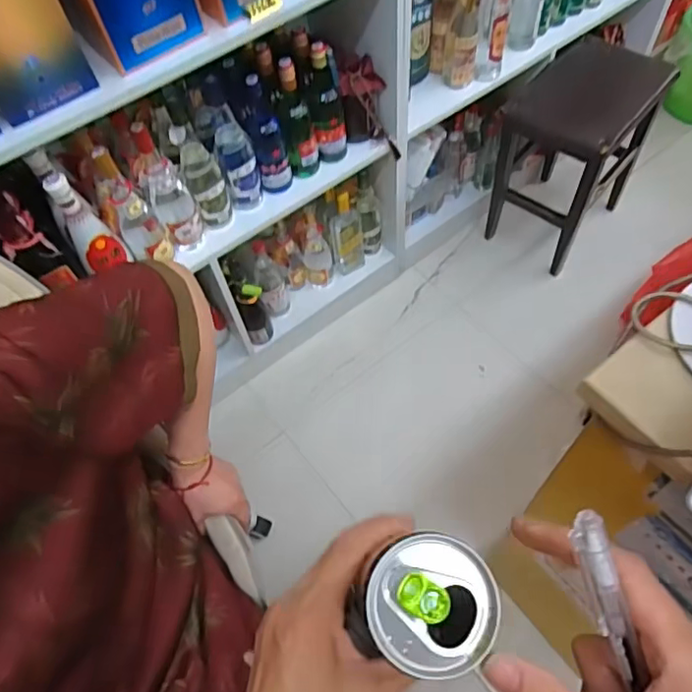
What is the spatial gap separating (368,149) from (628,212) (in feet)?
2.769

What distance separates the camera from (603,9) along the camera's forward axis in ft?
4.777

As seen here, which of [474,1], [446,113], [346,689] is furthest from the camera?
[446,113]

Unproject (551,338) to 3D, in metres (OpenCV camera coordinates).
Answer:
(0.551, -0.020, 1.523)

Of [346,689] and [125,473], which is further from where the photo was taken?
[125,473]

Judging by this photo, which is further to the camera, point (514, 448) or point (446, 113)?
point (514, 448)

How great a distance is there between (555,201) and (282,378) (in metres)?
1.064

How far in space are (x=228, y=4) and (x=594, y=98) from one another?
1042mm

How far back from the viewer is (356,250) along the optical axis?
150.6cm

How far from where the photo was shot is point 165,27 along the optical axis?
0.794 m

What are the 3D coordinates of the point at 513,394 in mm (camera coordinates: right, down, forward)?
(451, 131, 1530)

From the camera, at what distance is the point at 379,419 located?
5.168 feet

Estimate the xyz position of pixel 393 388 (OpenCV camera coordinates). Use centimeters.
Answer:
(13.2, 11.9, 158.0)

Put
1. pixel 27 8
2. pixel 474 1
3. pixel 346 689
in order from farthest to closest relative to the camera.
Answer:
pixel 474 1
pixel 27 8
pixel 346 689

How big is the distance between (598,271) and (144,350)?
1.361m

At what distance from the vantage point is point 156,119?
3.347 feet

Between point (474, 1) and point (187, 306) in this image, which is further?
point (474, 1)

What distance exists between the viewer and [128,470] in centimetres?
60.9

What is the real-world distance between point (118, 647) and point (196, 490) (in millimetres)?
184

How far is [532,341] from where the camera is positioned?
1.531m

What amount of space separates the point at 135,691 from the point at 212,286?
750mm

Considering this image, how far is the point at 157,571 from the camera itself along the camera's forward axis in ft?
2.180

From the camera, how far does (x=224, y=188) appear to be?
1.068 m
